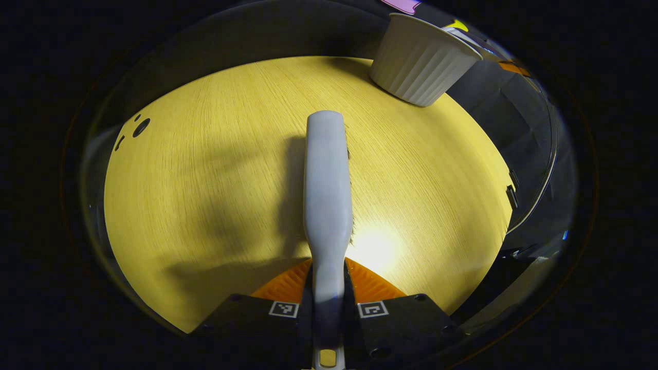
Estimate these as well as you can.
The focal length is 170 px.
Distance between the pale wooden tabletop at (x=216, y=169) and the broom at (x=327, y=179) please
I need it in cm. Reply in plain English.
A string stretched from the pale wooden tabletop at (x=216, y=169) to the broom at (x=327, y=179) would measure 13.6 centimetres.

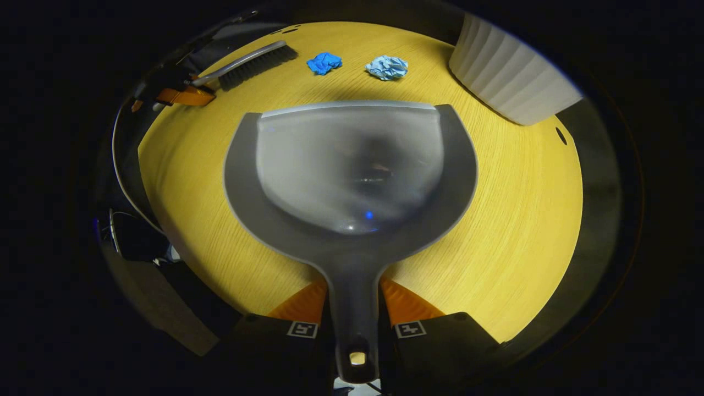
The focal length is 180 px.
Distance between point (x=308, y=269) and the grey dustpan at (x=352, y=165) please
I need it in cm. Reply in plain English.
A string stretched from point (x=308, y=269) to the grey dustpan at (x=352, y=165) would measure 11.5 centimetres.

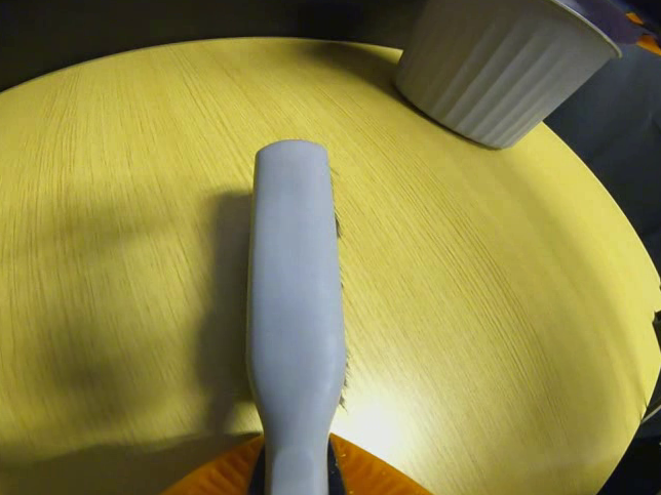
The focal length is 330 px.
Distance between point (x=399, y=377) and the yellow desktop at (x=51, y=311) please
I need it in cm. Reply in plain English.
A string stretched from point (x=399, y=377) to the yellow desktop at (x=51, y=311) would measure 20.2 centimetres.

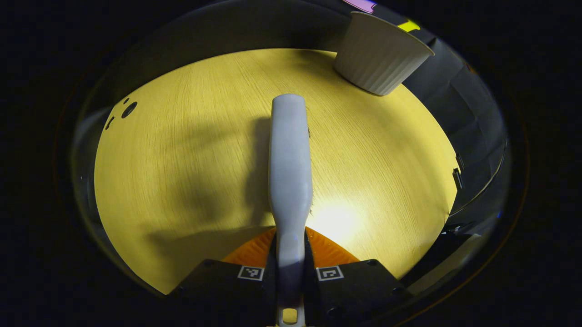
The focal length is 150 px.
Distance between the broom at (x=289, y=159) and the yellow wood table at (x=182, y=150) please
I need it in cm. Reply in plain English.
A string stretched from the broom at (x=289, y=159) to the yellow wood table at (x=182, y=150) would measure 15.1 centimetres.

